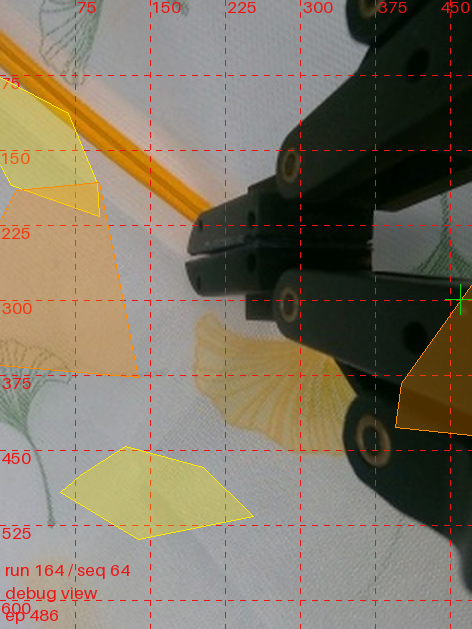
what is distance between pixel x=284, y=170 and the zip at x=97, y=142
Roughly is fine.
8 centimeters
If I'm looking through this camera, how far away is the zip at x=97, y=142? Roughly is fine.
13 centimeters
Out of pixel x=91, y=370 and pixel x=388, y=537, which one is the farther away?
pixel x=91, y=370
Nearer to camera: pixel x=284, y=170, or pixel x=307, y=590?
pixel x=284, y=170
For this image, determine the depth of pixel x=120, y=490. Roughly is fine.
13 centimeters
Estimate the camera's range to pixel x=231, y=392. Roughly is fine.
12 centimeters
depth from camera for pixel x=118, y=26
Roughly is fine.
12 centimeters
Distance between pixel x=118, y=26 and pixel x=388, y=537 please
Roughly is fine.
16 centimeters
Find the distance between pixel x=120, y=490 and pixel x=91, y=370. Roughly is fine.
4 centimeters
